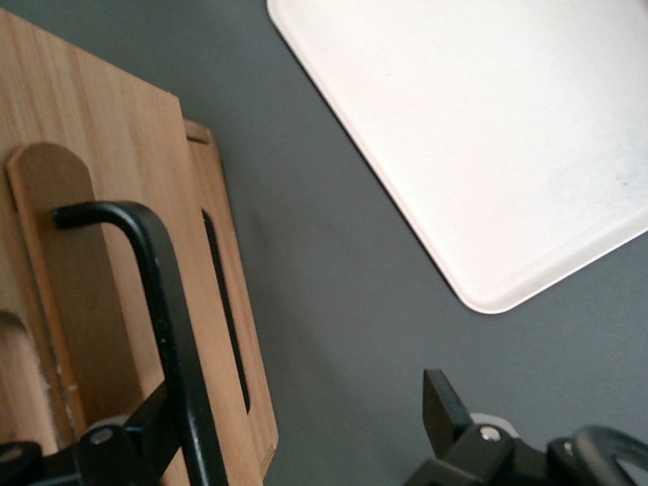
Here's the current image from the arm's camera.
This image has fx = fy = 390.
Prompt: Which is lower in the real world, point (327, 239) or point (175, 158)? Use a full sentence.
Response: Of point (327, 239) and point (175, 158), point (327, 239) is lower.

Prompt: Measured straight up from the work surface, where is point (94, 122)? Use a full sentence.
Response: Point (94, 122) is 23.1 centimeters above the work surface.

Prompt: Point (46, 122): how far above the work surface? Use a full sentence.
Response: Point (46, 122) is 25.7 centimeters above the work surface.

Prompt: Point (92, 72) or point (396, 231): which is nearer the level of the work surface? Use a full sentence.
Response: Of point (92, 72) and point (396, 231), point (396, 231) is lower.

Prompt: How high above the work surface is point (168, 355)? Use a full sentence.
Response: Point (168, 355) is 28.2 centimeters above the work surface.

